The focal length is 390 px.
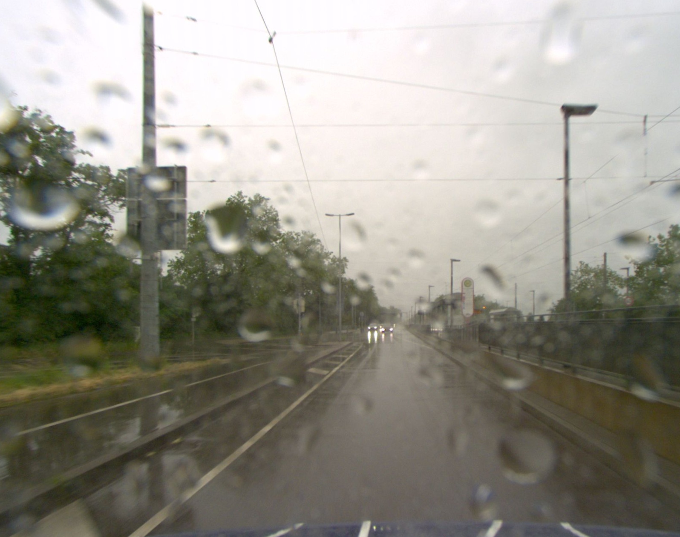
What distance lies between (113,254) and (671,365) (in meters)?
26.9

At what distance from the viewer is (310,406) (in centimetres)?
780

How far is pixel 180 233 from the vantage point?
12.9 meters

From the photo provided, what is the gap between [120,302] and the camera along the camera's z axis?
26181 millimetres

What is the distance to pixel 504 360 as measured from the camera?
8.99 metres

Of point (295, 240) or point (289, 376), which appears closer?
point (289, 376)

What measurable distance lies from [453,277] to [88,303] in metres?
22.6

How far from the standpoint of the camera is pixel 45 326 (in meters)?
22.0

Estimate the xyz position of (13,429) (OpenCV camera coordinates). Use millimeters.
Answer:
(-4968, 2493, 6013)

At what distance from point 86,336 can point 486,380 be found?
2579 cm

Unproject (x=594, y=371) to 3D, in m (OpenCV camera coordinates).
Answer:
(3.57, 1.43, 5.01)

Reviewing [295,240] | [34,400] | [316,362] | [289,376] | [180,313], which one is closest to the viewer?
[34,400]

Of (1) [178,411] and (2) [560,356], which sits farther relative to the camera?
(1) [178,411]

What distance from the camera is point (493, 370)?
1007cm

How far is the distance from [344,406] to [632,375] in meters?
5.02

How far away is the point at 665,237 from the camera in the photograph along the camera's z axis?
128 ft

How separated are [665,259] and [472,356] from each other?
36889 mm

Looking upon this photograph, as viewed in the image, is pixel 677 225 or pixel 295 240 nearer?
pixel 677 225

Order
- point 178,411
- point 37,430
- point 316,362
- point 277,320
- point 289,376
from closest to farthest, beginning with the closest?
point 37,430
point 178,411
point 289,376
point 316,362
point 277,320

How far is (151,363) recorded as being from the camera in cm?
1189

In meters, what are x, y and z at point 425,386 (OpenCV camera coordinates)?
(2.16, 2.95, 9.23)

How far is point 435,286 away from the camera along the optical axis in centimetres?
3627

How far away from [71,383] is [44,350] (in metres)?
13.2
